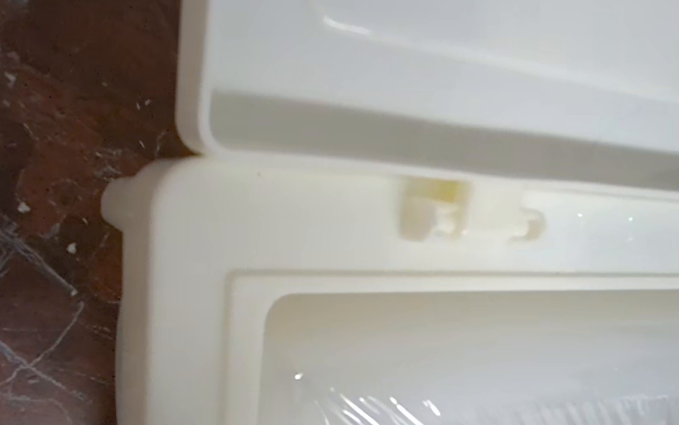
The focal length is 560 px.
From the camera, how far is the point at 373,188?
0.092m

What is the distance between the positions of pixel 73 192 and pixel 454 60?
4.01 inches

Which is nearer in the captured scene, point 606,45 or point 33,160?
point 606,45

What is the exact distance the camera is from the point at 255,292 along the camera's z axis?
0.285ft

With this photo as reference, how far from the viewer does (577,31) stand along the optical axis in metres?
0.104

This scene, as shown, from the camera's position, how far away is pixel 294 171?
0.284ft

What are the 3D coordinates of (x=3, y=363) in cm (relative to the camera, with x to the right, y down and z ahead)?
(-9.1, 3.7, 13.4)

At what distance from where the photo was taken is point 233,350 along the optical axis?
0.283 feet

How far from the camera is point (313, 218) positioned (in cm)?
8.9

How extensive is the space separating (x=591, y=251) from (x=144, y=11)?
120 millimetres

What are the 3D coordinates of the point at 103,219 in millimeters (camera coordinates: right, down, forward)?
(-66, 2, 148)

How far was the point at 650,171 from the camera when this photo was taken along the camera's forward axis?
117 millimetres

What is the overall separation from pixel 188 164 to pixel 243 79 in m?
0.013

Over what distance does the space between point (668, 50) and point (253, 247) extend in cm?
8.0

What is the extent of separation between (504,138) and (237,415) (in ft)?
0.201

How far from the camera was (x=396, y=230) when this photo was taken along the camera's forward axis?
0.311ft

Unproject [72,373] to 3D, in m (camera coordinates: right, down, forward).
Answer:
(-0.076, 0.042, 0.144)

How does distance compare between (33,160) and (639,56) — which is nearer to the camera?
(639,56)

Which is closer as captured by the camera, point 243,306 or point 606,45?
point 243,306

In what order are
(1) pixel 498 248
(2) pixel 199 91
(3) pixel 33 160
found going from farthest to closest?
(3) pixel 33 160, (1) pixel 498 248, (2) pixel 199 91

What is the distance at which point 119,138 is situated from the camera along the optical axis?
15.0cm

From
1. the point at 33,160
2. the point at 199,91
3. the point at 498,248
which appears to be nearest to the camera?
the point at 199,91

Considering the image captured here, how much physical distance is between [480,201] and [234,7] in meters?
0.049
